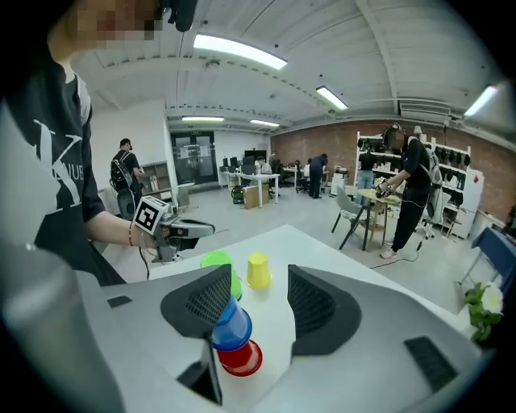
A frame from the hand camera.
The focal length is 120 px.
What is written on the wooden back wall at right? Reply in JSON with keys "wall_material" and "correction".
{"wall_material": "brick", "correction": "The wall at right looks like brick, not wood, and no writing is plain to see on it."}
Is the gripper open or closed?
The gripper is open.
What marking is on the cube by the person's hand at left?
It has a black-and-white square marker pattern.
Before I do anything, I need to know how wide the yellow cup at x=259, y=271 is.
About 5.5cm.
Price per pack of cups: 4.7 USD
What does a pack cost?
4.7 USD
